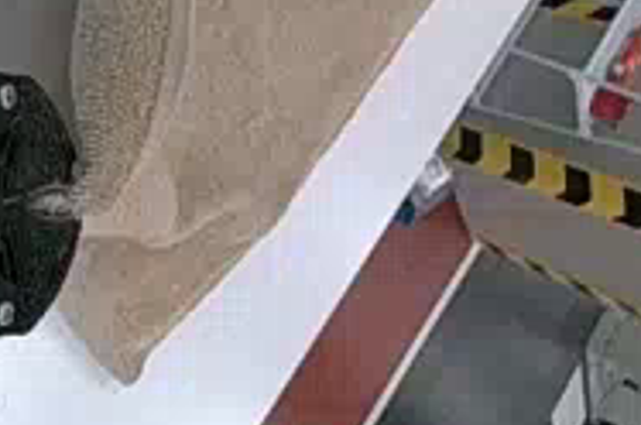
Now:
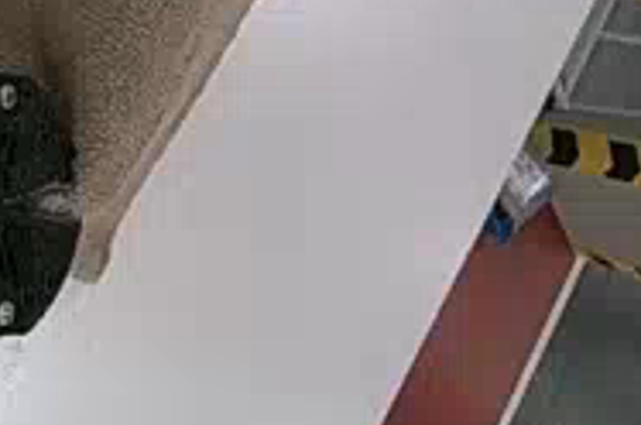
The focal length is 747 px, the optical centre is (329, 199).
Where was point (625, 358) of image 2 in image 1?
[510, 334]
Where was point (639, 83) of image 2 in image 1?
[542, 98]
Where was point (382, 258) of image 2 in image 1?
[269, 317]
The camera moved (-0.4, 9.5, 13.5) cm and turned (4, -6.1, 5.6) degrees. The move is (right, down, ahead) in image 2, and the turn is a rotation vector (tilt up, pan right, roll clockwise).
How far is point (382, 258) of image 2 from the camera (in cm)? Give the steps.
Match in image 1: (269, 317)
Lens distortion: small
Without the rotation = (269, 317) rotated by (-4, 6.1, -5.6) degrees = (363, 372)
Disparity in y = 372 − 258 = 114 px
Pixels from centre = 372 − 199 = 173 px
Depth = (focal length × move down − pixels from centre × move ahead) ÷ disparity = (747 × 9.5 − 173 × 13.5) ÷ 114 = (7096.5 − 2335.5) ÷ 114 = 4761 ÷ 114 = 41.8 cm
